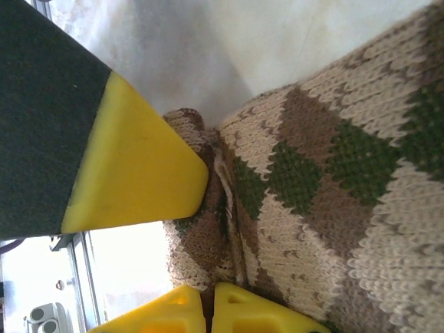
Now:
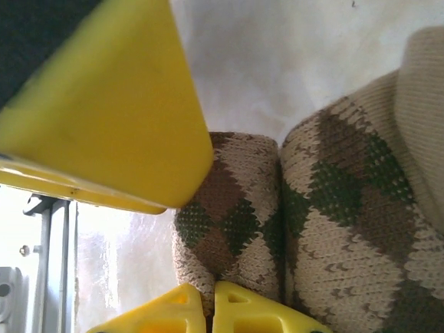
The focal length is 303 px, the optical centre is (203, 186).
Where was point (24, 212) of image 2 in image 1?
[52, 249]
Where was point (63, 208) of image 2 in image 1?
[80, 238]
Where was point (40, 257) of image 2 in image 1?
[74, 288]
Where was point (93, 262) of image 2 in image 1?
[115, 294]
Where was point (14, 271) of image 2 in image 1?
[56, 306]
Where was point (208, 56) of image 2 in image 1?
[164, 69]
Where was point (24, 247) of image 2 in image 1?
[59, 282]
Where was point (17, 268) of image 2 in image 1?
[57, 303]
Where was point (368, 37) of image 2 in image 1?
[314, 23]
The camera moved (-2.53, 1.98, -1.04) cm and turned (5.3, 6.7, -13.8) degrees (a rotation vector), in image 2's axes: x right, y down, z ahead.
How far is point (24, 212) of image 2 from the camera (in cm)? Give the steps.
Same point in image 1: (52, 249)
Lens distortion: small
Corrected for the turn = (52, 249) rotated by (-5.3, -6.7, 13.8) degrees = (-14, 238)
Shift in x = -14 - 24 = -38 px
Pixels from centre = -14 - 203 = -217 px
Depth = (focal length · move right - pixels from centre · move ahead) / shift = (303 · (-2.53) - (-217) · (-1.04)) / (-38) = (-766.59 - 225.68) / (-38) = -992.27 / (-38) = 26.1 cm
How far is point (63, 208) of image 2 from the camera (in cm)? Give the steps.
Same point in image 1: (80, 238)
Lens distortion: small
Corrected for the turn = (80, 238) rotated by (-5.3, -6.7, 13.8) degrees = (21, 233)
Shift in x = 21 - 63 = -42 px
Pixels from centre = 21 - 203 = -182 px
Depth = (focal length · move right - pixels from centre · move ahead) / shift = (303 · (-2.53) - (-182) · (-1.04)) / (-42) = (-766.59 - 189.28) / (-42) = -955.87 / (-42) = 22.8 cm
